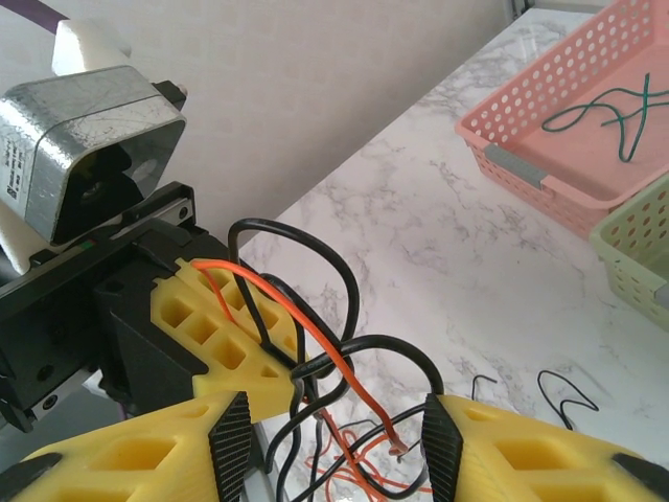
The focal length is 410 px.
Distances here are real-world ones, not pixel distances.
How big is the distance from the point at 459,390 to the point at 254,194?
485mm

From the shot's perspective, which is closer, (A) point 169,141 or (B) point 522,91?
(A) point 169,141

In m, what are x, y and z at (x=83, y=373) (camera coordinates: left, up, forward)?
(0.096, -0.045, 0.155)

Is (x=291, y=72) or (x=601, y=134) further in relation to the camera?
(x=291, y=72)

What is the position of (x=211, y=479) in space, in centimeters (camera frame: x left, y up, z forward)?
(2.1, -3.9, 7.0)

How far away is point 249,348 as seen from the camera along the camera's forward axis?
14.5 cm

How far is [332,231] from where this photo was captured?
598 millimetres

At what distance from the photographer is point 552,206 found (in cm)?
40.4

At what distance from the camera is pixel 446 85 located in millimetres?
673

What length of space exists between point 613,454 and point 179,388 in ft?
0.39

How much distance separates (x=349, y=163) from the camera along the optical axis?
26.74 inches

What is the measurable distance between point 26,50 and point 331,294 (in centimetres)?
47.0

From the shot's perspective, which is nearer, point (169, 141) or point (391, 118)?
point (169, 141)

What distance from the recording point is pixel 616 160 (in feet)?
1.42

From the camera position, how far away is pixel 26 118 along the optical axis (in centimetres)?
10.2

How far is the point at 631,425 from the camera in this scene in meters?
0.30

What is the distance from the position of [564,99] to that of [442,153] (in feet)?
0.52
